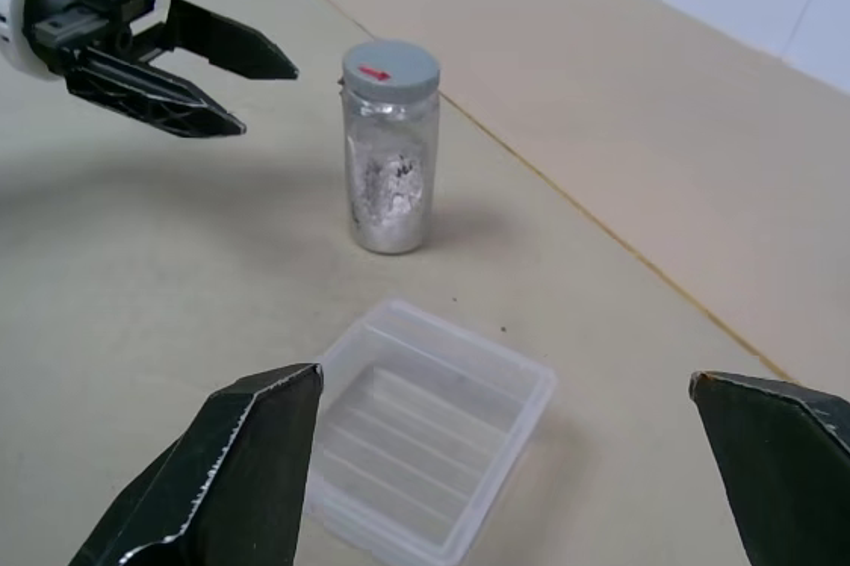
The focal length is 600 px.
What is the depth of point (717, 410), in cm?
9.5
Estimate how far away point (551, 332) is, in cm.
33.7
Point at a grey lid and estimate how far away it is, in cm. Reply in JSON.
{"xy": [383, 70], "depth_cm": 30.4}
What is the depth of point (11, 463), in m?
0.251
